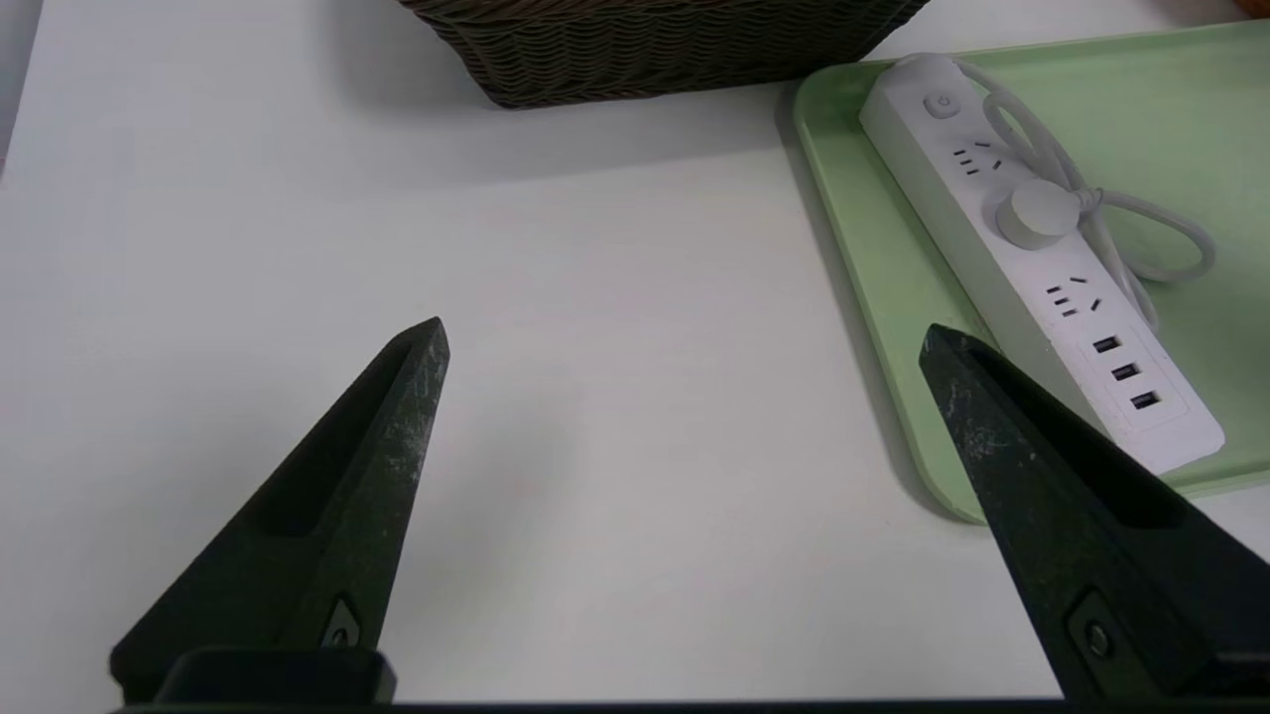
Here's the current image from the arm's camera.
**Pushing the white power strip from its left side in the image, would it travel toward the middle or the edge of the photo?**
the edge

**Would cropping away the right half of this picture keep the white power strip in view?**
no

